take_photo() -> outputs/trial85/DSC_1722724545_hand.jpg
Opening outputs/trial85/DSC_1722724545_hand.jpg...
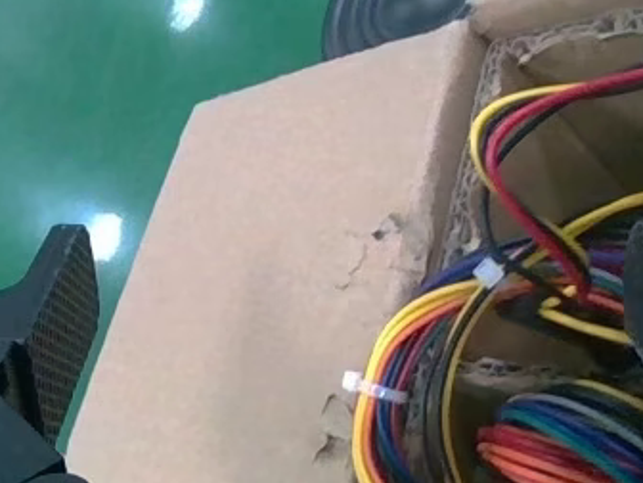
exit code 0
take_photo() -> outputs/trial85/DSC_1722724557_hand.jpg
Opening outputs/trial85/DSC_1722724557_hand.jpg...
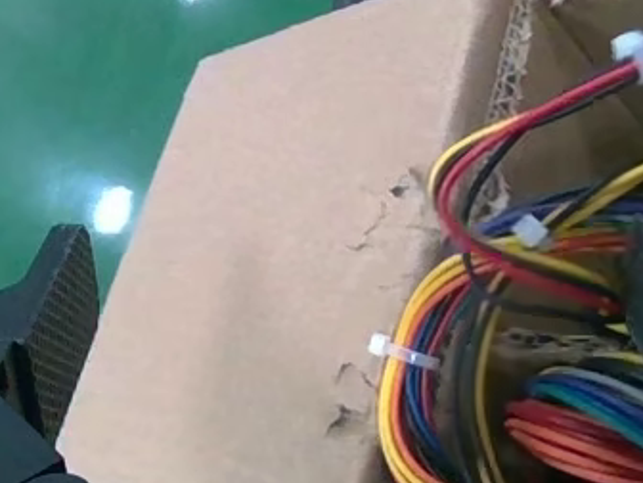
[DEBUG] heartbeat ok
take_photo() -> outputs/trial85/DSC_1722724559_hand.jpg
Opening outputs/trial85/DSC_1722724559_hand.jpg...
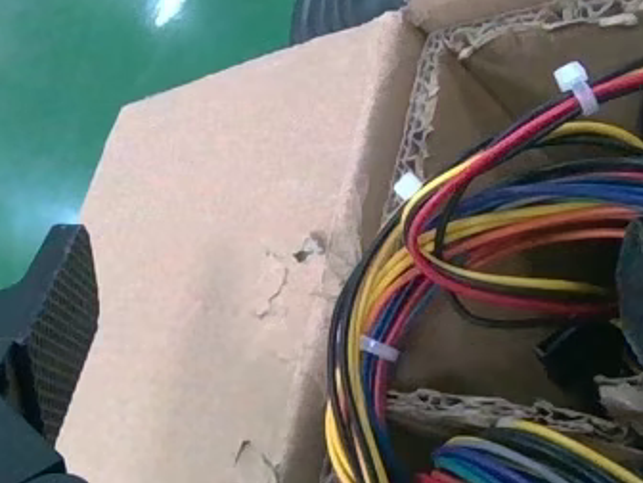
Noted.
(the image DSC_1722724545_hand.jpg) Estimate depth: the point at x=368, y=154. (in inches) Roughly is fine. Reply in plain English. The z-distance from the camera to the point at x=368, y=154 is 9 in.
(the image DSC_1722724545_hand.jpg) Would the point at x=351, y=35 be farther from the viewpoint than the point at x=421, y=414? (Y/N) Y.
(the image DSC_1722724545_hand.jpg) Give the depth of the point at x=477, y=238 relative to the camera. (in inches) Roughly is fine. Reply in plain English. The point at x=477, y=238 appears at a camera distance of 8 in.
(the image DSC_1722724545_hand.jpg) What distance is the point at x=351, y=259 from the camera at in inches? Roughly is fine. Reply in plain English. The point at x=351, y=259 appears at a camera distance of 9 in.
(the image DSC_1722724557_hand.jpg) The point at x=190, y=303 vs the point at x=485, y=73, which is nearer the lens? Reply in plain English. In the comparison between the point at x=190, y=303 and the point at x=485, y=73, the closer to the camera is the point at x=485, y=73.
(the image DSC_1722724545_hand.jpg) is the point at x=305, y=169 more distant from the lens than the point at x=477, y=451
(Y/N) Y.
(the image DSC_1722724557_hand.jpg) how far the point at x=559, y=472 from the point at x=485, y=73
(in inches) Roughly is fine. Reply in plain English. The straight-line distance between the point at x=559, y=472 and the point at x=485, y=73 is 4 in.
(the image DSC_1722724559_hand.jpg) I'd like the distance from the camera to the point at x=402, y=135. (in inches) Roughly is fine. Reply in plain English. The point at x=402, y=135 appears at a camera distance of 8 in.
